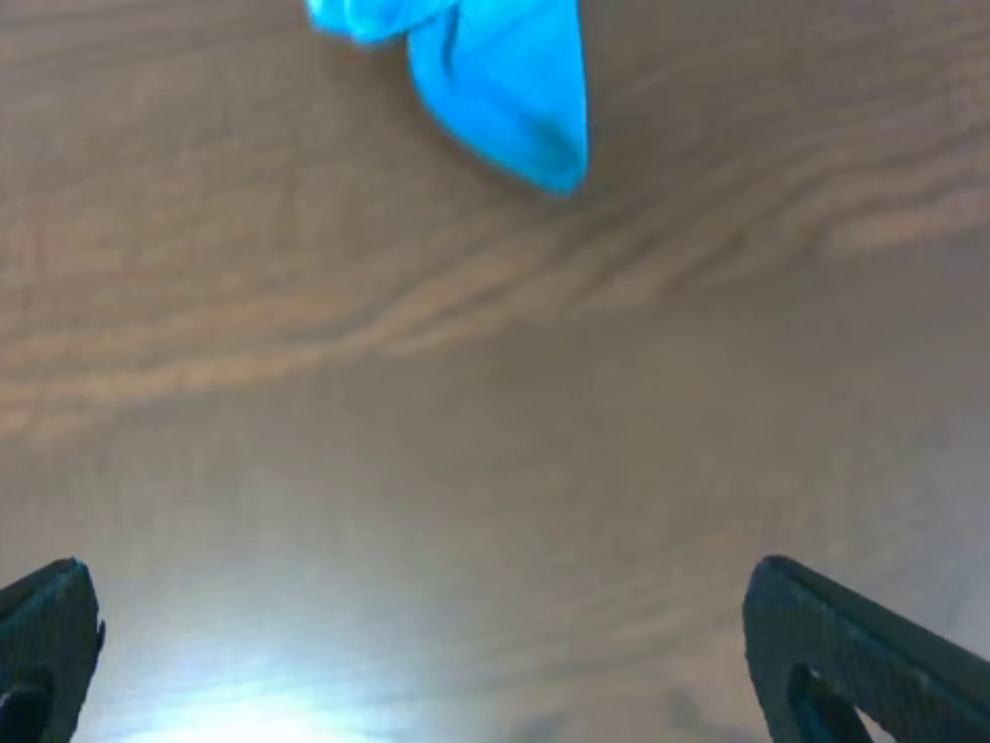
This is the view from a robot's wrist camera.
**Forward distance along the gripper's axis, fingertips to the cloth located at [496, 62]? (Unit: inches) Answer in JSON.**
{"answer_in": 12.1}

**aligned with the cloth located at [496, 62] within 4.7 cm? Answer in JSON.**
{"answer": false}

